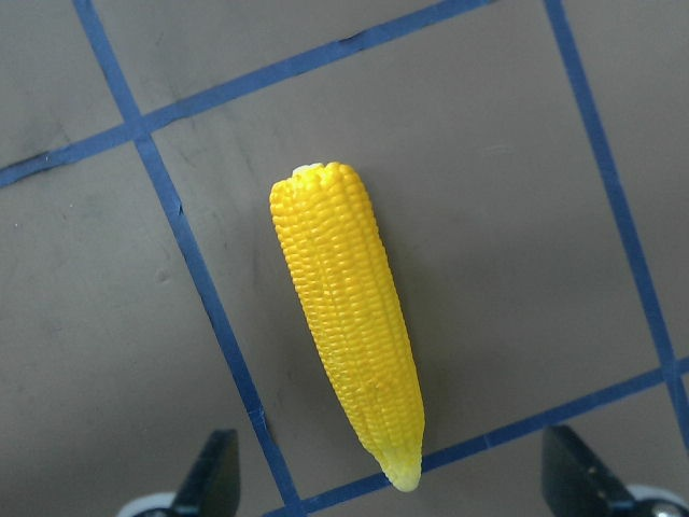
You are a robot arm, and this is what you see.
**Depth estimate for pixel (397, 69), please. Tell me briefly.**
Approximately 27.4 cm.

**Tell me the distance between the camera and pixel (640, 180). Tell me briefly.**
Estimated at 28.2 cm.

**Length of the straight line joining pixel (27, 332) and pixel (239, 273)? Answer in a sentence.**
They're about 12.6 cm apart.

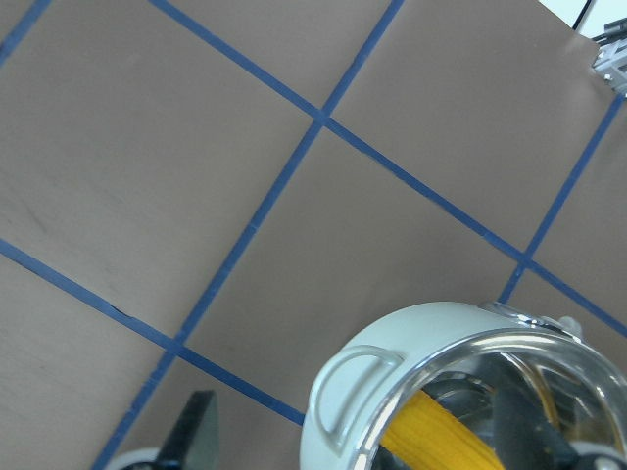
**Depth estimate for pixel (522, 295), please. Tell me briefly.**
Approximately 44.6 cm.

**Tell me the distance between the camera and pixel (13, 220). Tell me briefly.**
Estimated at 35.4 cm.

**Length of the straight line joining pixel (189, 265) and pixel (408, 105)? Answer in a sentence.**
They're about 24.7 cm apart.

